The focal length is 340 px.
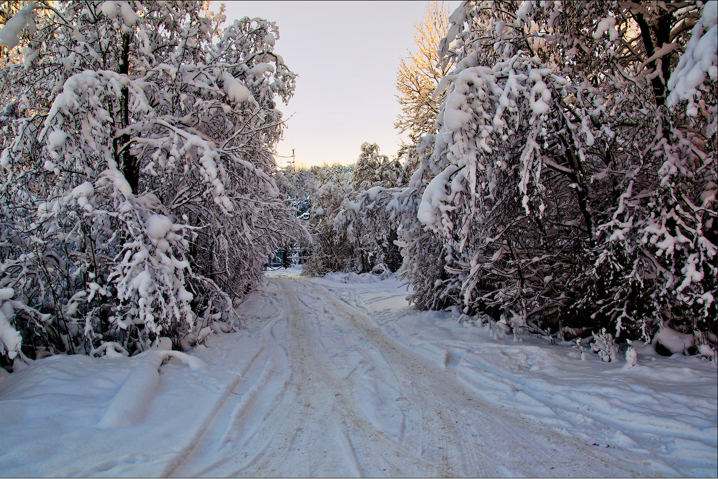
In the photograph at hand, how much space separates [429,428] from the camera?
11.5ft

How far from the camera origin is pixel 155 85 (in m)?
5.67

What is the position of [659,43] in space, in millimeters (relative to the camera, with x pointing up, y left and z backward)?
(2925, -4497, -5132)

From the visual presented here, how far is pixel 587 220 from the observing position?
16.8ft

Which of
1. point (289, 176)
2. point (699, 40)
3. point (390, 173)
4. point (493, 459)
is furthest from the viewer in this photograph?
point (390, 173)

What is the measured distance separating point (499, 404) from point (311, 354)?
334 cm

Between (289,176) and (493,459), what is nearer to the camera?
(493,459)

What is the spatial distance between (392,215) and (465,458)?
7.39m

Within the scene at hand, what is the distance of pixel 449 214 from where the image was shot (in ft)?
17.6

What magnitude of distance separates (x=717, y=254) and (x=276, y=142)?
991cm

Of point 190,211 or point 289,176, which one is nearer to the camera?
point 190,211

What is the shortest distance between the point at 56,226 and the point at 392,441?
5388 mm

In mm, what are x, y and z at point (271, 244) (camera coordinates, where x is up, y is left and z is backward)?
(-160, 2586, -10143)

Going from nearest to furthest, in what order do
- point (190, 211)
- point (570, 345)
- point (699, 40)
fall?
point (699, 40) → point (570, 345) → point (190, 211)

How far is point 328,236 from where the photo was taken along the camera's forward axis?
24.1 m

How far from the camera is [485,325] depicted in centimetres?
728

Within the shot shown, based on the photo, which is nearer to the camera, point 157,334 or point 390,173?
point 157,334

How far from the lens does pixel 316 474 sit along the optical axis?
273 centimetres

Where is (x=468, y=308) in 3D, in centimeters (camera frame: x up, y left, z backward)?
(-157, -250, -785)

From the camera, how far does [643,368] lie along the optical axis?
4.26m

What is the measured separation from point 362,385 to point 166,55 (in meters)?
7.09

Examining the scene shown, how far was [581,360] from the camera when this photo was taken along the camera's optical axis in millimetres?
4973

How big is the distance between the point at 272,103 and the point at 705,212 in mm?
8866
